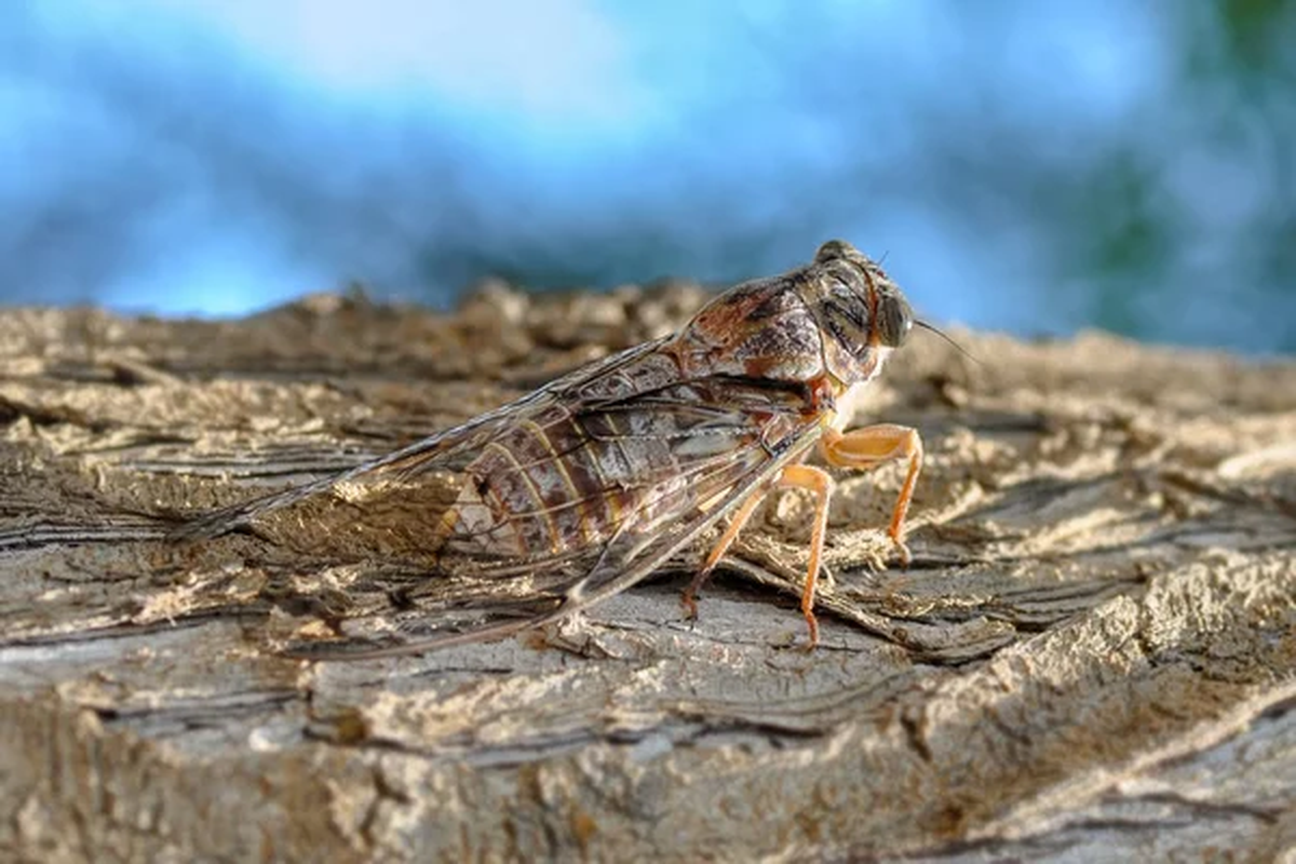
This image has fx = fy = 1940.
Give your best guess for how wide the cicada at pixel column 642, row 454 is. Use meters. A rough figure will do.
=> 0.01 m
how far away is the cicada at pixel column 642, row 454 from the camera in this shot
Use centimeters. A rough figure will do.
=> 8 cm
